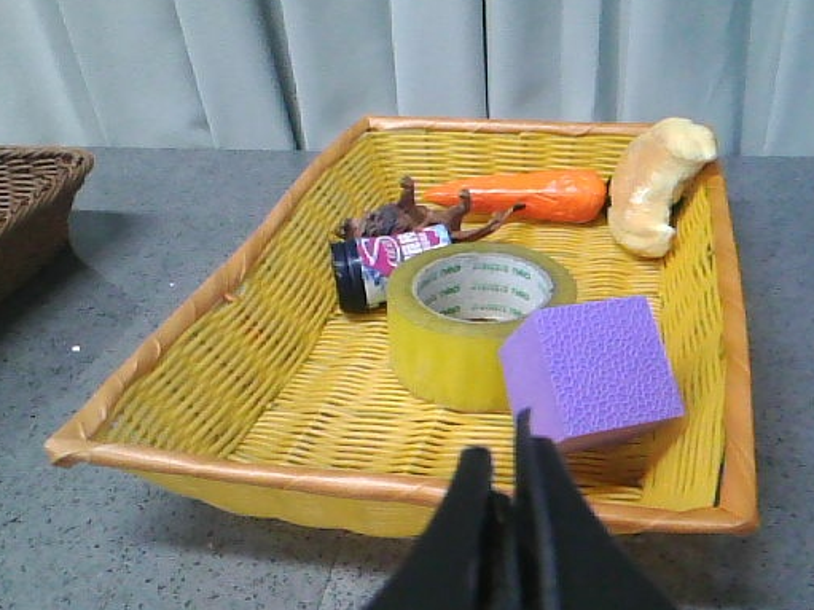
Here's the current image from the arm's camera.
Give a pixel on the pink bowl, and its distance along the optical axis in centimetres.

pink bowl not visible

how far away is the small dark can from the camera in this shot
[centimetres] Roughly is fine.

50

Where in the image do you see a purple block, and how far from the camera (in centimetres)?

(594, 373), 35 centimeters

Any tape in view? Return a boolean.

true

